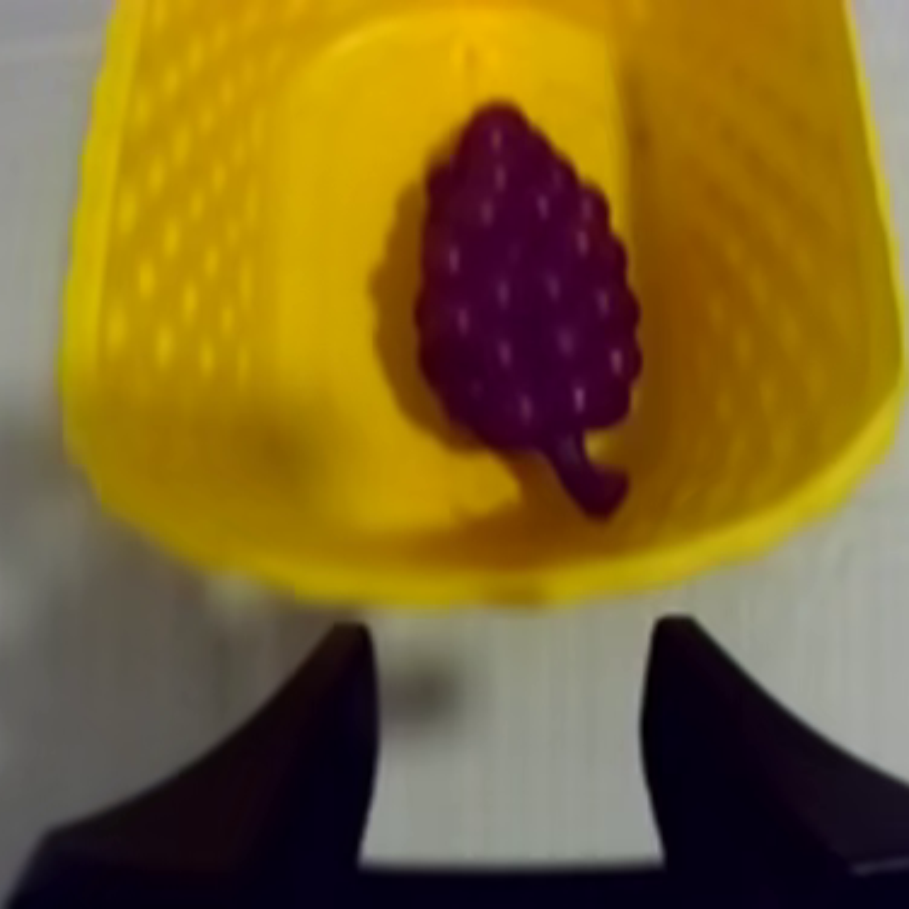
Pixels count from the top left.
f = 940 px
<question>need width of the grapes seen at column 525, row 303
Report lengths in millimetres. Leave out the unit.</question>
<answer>69</answer>
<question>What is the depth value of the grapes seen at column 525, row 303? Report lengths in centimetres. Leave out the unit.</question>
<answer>27.0</answer>
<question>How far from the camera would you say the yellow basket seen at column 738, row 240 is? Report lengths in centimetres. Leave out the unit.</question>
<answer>27.5</answer>
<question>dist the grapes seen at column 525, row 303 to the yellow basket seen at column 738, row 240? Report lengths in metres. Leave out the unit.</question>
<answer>0.070</answer>
